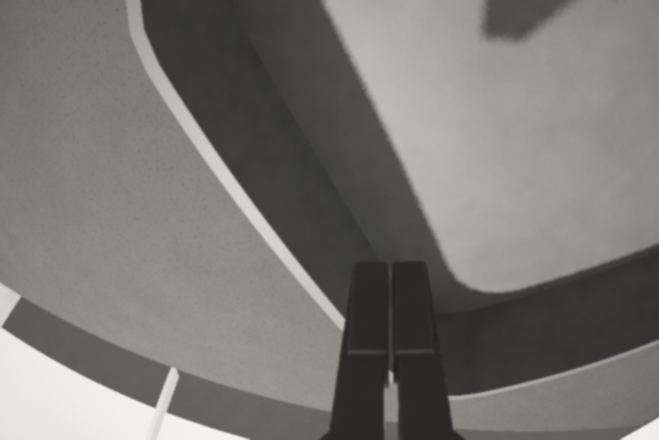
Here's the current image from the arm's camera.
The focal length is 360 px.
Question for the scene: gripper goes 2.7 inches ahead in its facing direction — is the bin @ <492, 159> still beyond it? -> Yes
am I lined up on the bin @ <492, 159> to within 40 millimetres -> No
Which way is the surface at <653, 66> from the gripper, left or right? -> right
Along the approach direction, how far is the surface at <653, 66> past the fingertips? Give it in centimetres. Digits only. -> 10.1
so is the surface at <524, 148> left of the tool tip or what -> No
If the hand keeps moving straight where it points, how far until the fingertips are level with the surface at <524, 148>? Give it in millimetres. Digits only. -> 104
